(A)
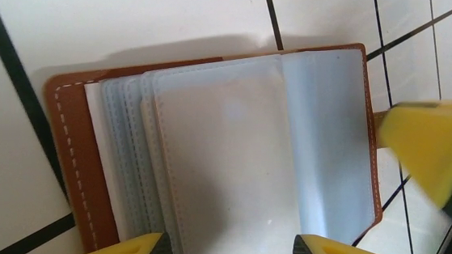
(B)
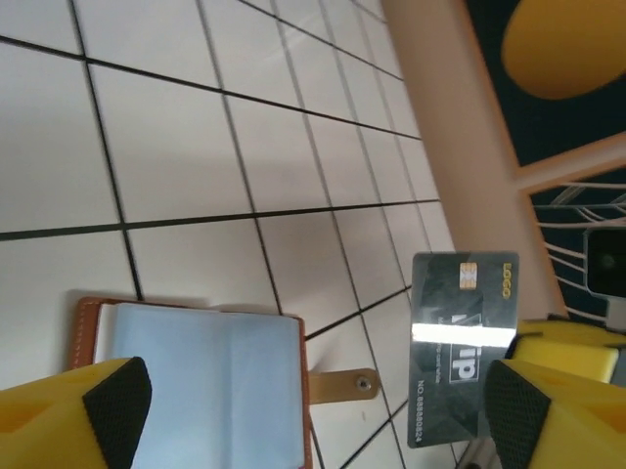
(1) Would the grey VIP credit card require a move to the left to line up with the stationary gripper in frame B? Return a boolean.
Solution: true
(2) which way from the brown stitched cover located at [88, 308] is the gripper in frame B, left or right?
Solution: right
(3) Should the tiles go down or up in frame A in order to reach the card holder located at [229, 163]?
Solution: down
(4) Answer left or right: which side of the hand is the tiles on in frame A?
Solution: left
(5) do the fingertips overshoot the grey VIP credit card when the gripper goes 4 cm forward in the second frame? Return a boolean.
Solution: false
